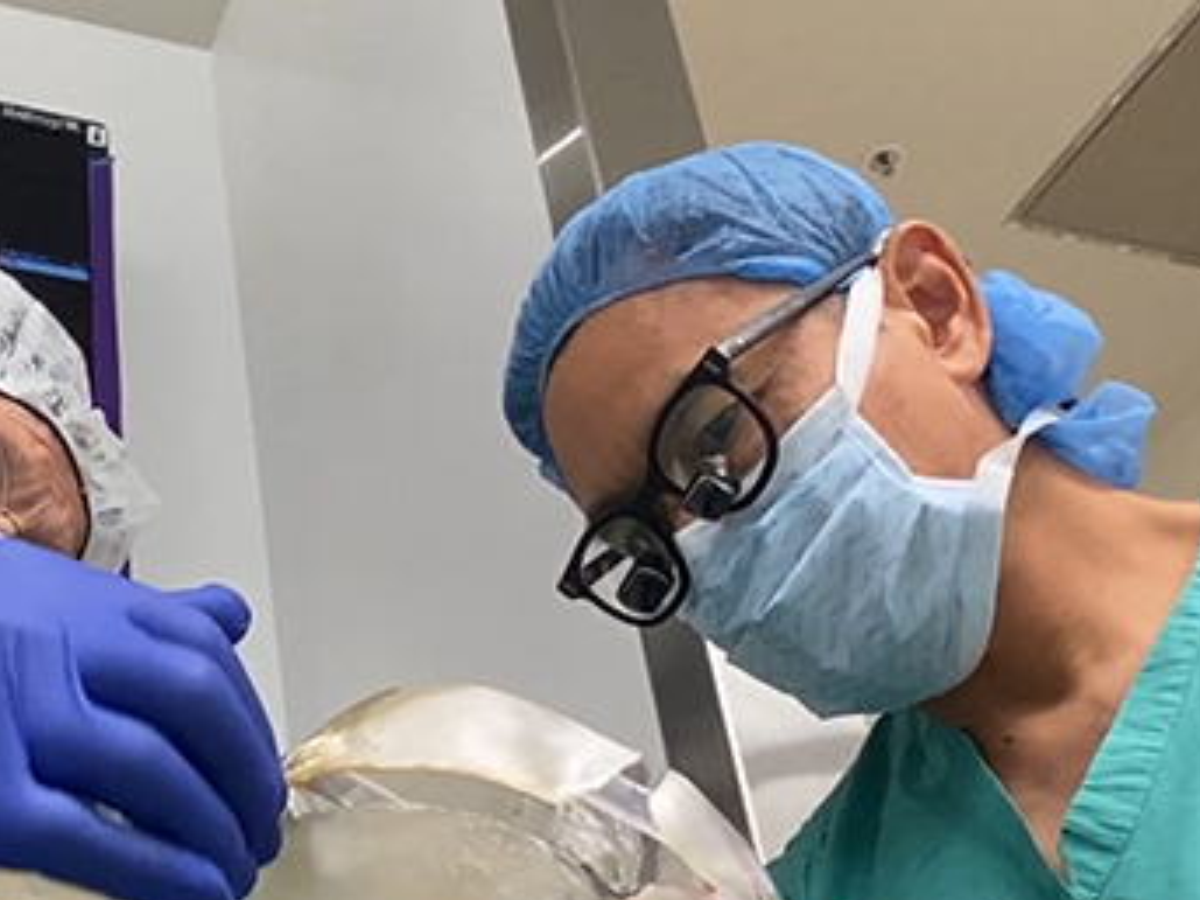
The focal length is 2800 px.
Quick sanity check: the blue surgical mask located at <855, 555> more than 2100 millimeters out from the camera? no
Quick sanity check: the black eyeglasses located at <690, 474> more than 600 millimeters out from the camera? yes
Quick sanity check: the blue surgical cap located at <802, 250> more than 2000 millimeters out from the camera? no
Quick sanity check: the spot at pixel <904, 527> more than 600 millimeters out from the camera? yes
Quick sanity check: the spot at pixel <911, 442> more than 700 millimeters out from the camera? yes
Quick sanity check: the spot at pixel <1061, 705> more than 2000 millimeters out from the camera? no
